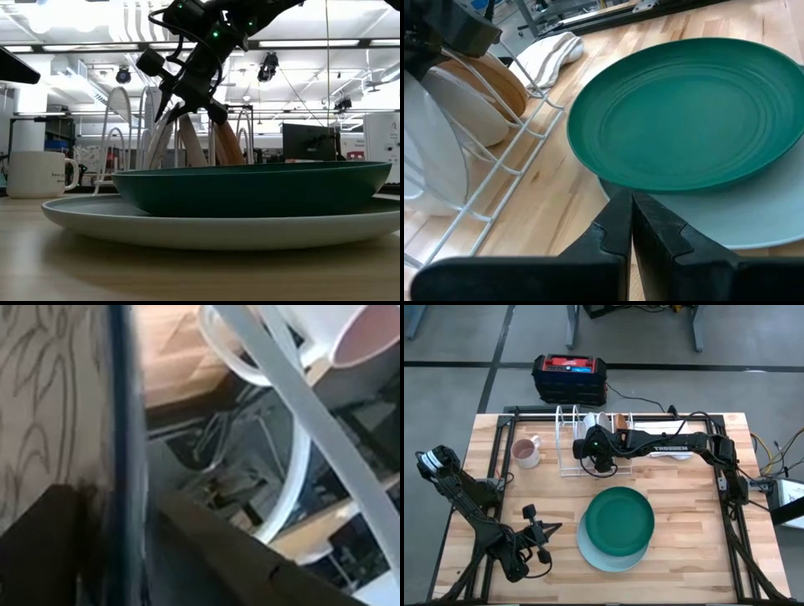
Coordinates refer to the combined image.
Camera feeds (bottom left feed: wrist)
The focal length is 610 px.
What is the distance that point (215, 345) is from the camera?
34.7 centimetres

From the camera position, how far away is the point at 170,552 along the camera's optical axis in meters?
0.090

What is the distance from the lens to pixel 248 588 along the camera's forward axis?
0.072m

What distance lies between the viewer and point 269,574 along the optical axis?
75mm

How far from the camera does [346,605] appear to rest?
70 mm

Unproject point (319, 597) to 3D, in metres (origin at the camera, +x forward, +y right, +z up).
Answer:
(0.071, 0.012, -0.015)

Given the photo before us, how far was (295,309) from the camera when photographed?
313 millimetres

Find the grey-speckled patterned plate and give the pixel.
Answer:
(13, 315)

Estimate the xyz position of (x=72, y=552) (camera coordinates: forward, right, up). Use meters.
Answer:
(0.082, -0.017, -0.013)

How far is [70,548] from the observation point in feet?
0.265

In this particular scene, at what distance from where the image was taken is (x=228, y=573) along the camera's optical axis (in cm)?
7.5
